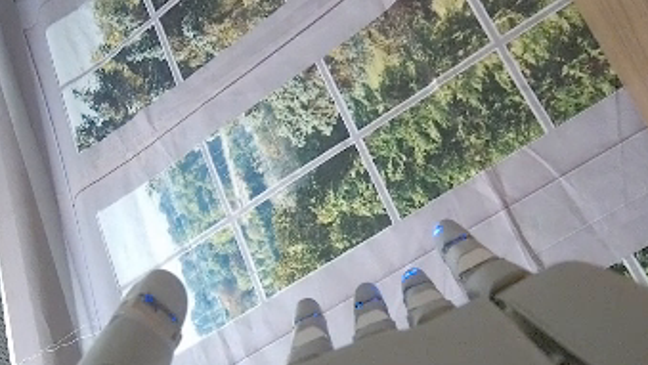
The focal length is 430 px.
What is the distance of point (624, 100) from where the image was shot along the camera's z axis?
1.485 ft

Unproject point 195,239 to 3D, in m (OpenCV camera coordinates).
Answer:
(-0.173, 0.075, 0.599)

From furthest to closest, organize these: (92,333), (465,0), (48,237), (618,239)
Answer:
(48,237), (92,333), (465,0), (618,239)

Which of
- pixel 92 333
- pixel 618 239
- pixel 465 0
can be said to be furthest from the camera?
pixel 92 333

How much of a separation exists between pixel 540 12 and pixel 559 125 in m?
0.13

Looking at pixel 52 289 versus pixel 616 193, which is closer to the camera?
pixel 616 193

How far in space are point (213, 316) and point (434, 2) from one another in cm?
46.5

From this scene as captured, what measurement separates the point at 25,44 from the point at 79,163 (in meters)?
0.25

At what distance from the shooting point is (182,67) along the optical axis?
2.200ft

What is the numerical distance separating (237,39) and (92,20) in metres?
0.28

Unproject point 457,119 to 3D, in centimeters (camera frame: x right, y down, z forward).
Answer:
(16.1, -6.7, 50.8)

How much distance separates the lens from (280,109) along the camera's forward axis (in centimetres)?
59.5

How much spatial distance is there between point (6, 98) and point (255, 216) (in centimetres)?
50.8

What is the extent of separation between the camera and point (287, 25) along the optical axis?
2.026 ft

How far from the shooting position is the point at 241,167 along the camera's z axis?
59.8cm

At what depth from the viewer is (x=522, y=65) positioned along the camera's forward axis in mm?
496

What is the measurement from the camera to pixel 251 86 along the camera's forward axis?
0.62 m

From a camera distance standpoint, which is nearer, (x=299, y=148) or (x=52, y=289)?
(x=299, y=148)

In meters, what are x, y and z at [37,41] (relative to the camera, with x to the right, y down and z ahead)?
(-0.482, -0.215, 0.794)

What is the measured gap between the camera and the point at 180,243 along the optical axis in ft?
1.99

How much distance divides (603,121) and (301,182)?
358 mm

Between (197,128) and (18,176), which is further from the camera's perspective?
(18,176)

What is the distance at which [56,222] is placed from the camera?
690 millimetres
